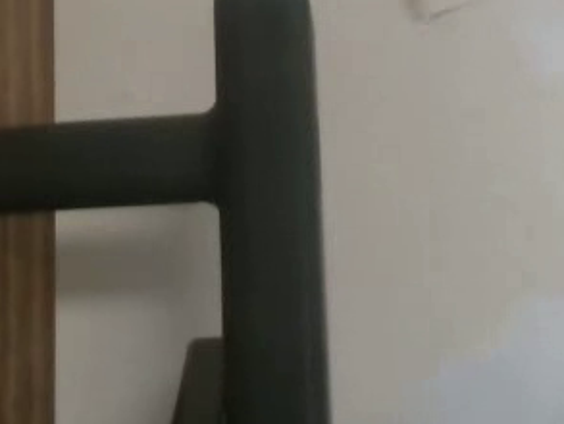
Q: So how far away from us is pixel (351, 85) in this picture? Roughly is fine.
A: I'd say 24 cm.
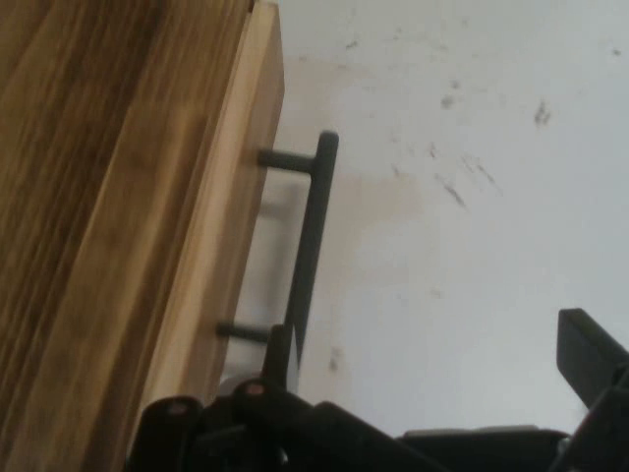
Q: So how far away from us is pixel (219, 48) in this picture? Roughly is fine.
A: I'd say 37 cm.
